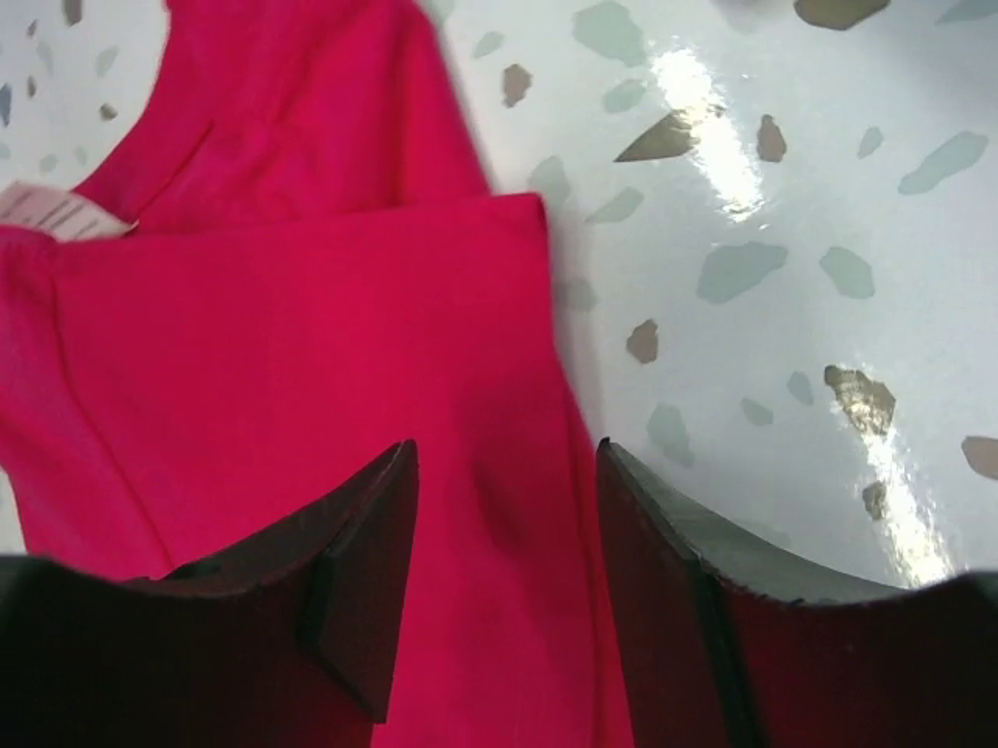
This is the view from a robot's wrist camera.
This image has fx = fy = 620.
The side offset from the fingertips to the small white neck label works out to fifteen centimetres to the left.
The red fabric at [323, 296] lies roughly eight centimetres from the fingertips.
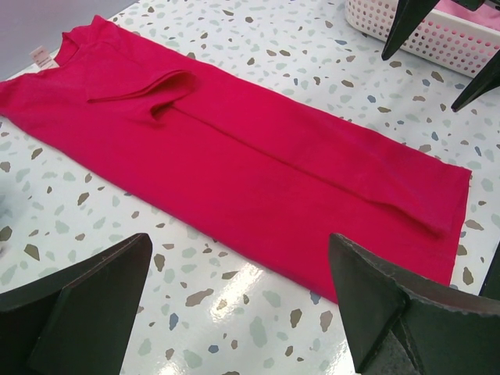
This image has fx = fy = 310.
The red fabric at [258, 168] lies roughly twenty-five centimetres from the fingertips.
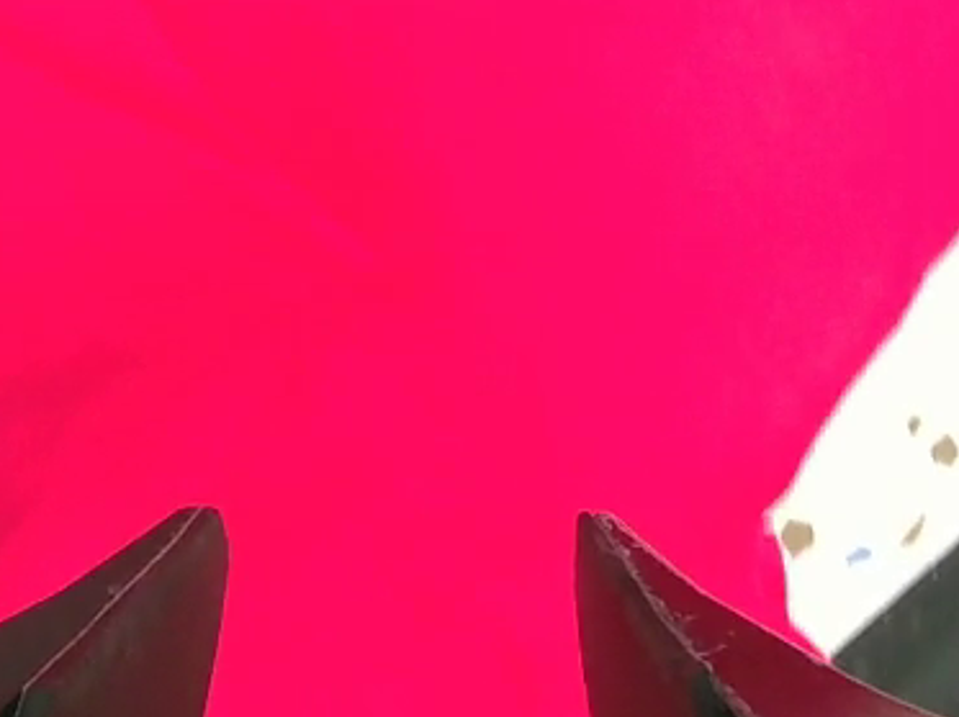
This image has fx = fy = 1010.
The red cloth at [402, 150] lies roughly twelve centimetres from the fingertips.
